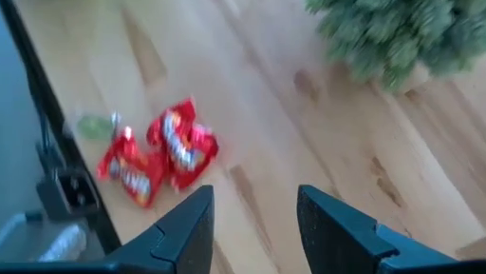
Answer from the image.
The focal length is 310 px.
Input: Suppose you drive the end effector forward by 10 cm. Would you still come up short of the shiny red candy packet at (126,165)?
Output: Yes.
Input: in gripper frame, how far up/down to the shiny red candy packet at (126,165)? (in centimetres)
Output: 7.3 cm down.
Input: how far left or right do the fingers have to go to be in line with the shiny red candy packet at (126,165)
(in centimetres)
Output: 11.8 cm left.
